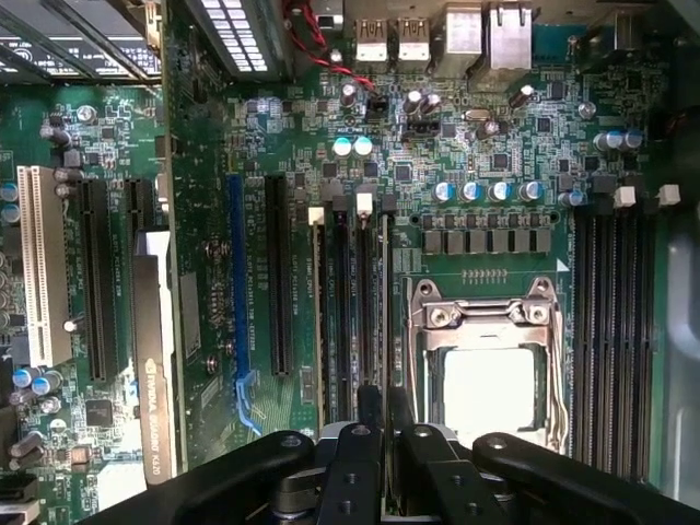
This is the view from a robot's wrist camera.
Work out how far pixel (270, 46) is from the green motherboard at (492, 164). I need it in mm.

110 millimetres.

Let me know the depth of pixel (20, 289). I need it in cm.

19.3 centimetres.

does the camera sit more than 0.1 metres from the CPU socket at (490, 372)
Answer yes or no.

Yes.

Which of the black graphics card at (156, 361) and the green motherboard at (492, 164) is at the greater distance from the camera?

The green motherboard.

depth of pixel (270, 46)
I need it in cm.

15.9 centimetres.

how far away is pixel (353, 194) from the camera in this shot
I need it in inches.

7.8 inches.

